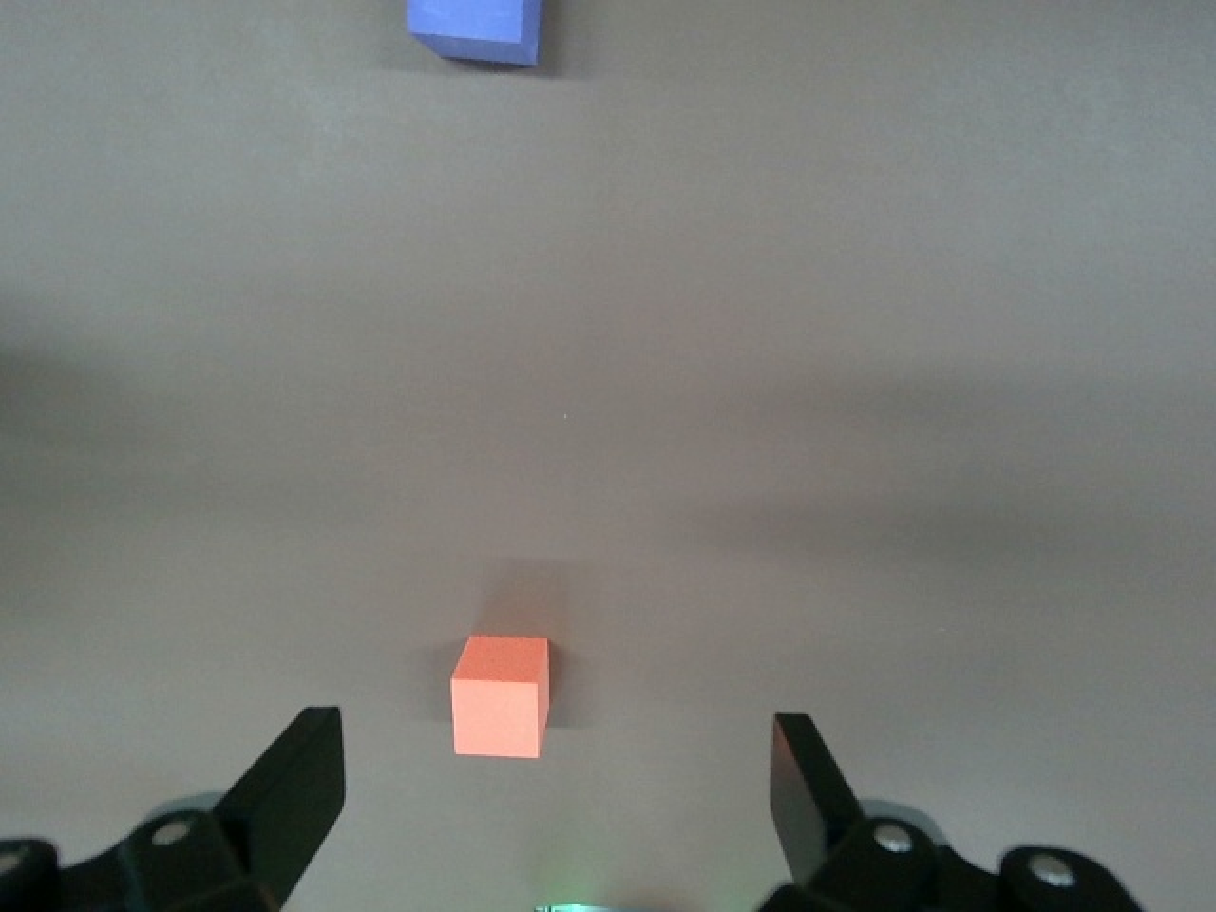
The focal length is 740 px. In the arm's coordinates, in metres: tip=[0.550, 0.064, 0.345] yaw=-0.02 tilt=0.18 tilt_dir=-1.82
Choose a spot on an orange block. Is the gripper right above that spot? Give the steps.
Orange block: pixel (500, 679)
Going straight down, the gripper lands at: (613, 396)
Error right in the picture ≈ -0.079 m
Error up in the picture ≈ -0.192 m
Picture right, in the arm's axes = (cos(yaw), sin(yaw)) = (cos(-0.02), sin(-0.02)) = (1.000, -0.020)
Picture up, in the arm's axes = (-sin(yaw), cos(yaw)) = (0.020, 1.000)
Move = error right · picture right + error up · picture up = -0.079 · (1.000, -0.020) + (-0.192) · (0.020, 1.000) = (-0.083, -0.190) m
Goal = tip + move = (0.550, 0.064) + (-0.083, -0.190) = (0.467, -0.126) m
Length of the move = √((-0.083)² + (-0.190)²) = 0.207 m
Lined up (within 0.02 m)? 0.207 ≥ 0.02, so no
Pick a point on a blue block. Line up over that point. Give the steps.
Blue block: pixel (466, 29)
Going straight down, the gripper lands at: (613, 396)
Error right in the picture ≈ -0.072 m
Error up in the picture ≈ 0.209 m
Picture right, in the arm's axes = (cos(yaw), sin(yaw)) = (cos(-0.02), sin(-0.02)) = (1.000, -0.020)
Picture up, in the arm's axes = (-sin(yaw), cos(yaw)) = (0.020, 1.000)
Move = error right · picture right + error up · picture up = -0.072 · (1.000, -0.020) + 0.209 · (0.020, 1.000) = (-0.068, 0.210) m
Goal = tip + move = (0.550, 0.064) + (-0.068, 0.210) = (0.482, 0.274) m
Length of the move = √((-0.068)² + 0.210²) = 0.221 m
Lined up before the move (within 0.02 m)? 0.221 ≥ 0.02, so no
